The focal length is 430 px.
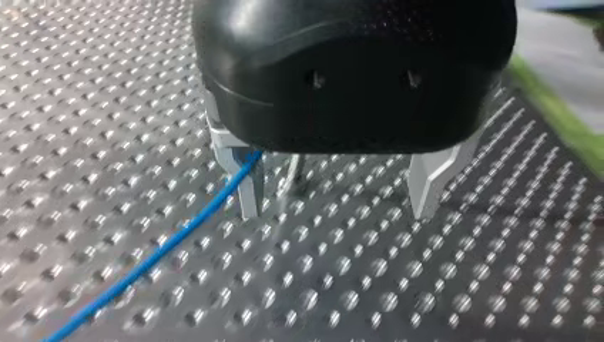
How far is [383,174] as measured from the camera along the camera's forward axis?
0.940 feet

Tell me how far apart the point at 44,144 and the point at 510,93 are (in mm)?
407

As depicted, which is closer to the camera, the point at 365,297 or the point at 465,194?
the point at 365,297

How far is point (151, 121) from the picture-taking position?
276 mm

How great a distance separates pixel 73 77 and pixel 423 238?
0.25 m

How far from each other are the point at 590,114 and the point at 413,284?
34.5cm

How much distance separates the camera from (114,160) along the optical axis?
0.24 m

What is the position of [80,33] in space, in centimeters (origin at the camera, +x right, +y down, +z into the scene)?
(-17.9, -12.0, 34.4)

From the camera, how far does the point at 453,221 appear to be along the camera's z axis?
0.870 feet

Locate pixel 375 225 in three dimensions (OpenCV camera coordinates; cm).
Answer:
(3.9, 2.4, 24.7)

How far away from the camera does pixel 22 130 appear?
24.5cm

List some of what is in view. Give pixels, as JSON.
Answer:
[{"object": "blue cable", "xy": [163, 250]}]

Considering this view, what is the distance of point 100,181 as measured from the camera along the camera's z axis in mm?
228

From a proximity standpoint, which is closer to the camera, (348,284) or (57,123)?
(348,284)

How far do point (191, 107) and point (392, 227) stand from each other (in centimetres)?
15.8

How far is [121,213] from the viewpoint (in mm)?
217

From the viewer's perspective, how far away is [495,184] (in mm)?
304

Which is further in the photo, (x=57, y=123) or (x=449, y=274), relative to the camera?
(x=57, y=123)
